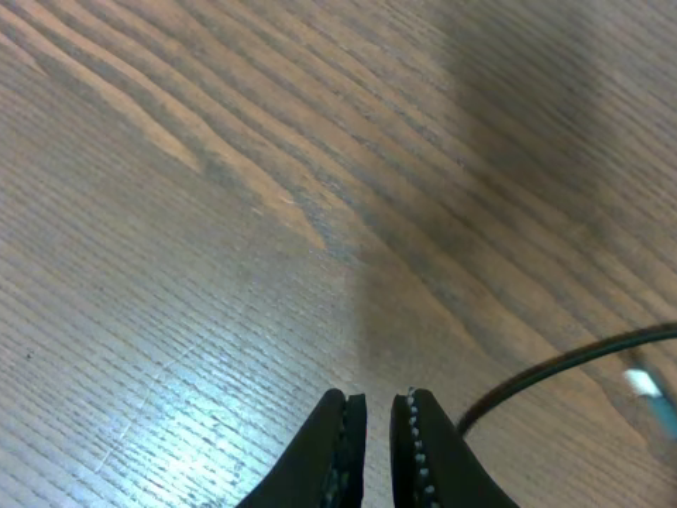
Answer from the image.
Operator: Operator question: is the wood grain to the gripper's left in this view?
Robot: yes
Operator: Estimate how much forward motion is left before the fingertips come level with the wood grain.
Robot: 0.109 meters
